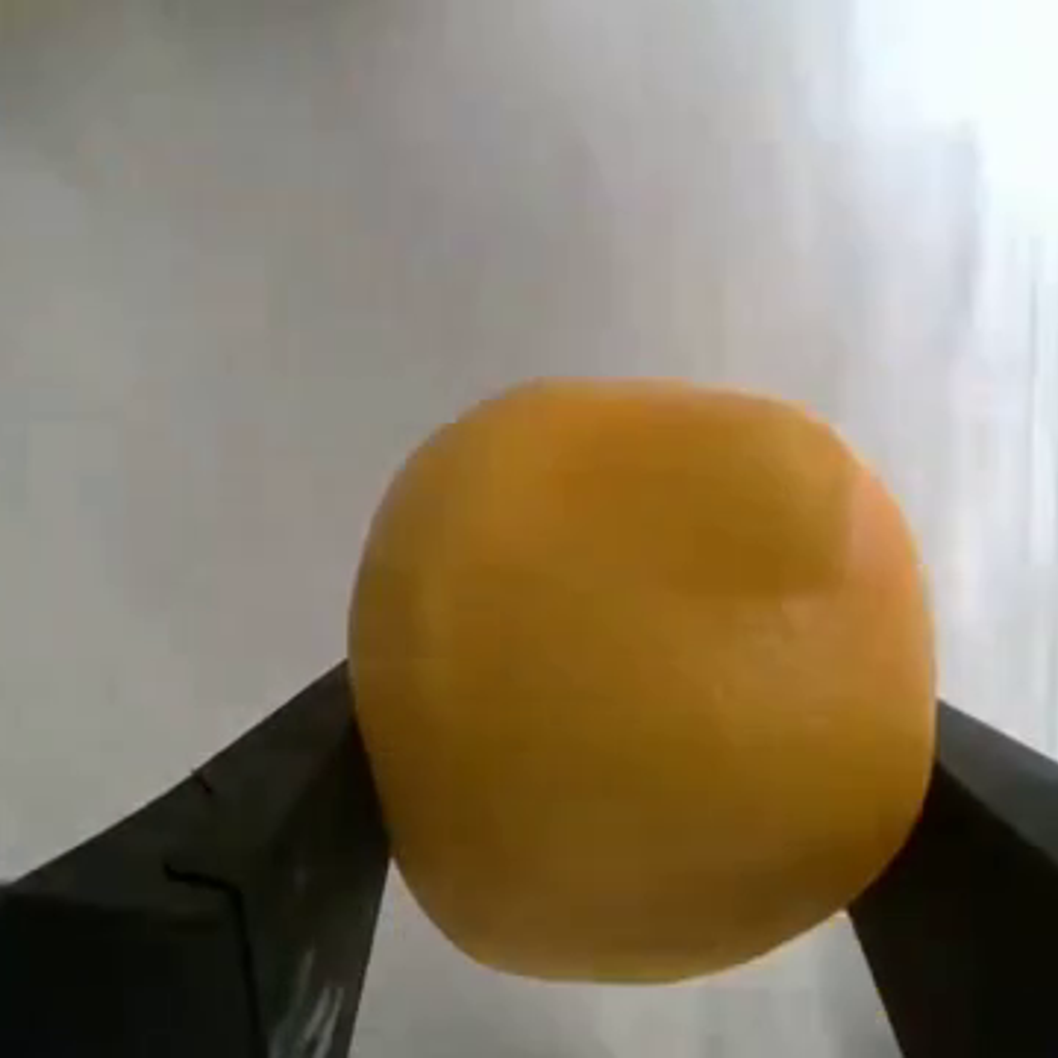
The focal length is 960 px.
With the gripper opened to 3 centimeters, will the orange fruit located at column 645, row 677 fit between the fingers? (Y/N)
N
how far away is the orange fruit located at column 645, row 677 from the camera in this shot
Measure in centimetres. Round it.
7 centimeters
